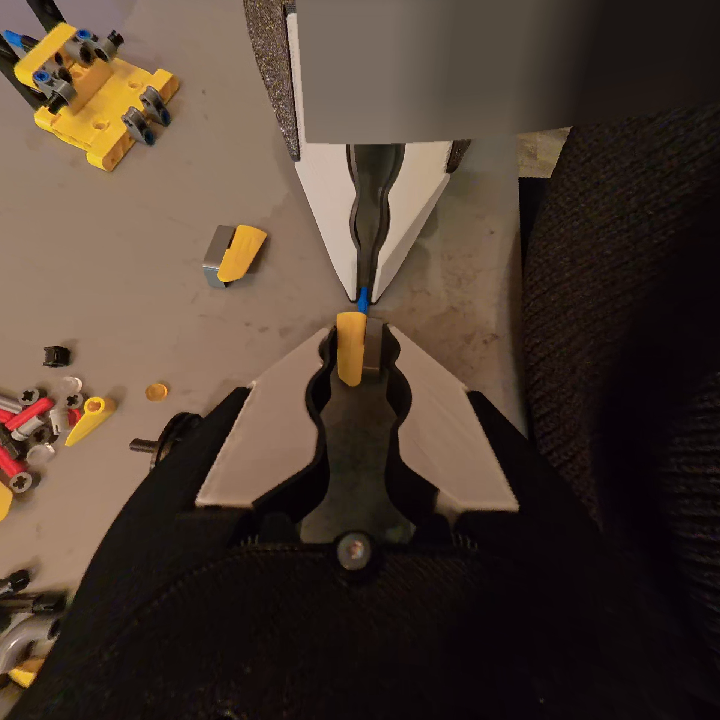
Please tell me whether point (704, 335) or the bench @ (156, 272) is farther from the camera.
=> The bench @ (156, 272)
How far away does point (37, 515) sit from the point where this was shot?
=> About 11.9 centimeters
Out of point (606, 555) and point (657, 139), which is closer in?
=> Point (606, 555)
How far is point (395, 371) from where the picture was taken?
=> About 10.3 centimeters
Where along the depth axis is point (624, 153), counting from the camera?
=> About 12.9 centimeters
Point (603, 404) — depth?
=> About 12.9 centimeters
